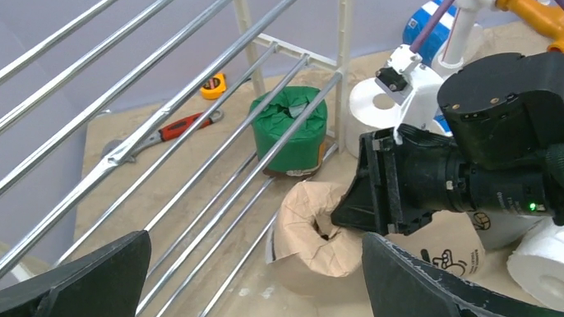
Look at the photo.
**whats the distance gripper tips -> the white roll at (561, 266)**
I estimate 43.4 centimeters.

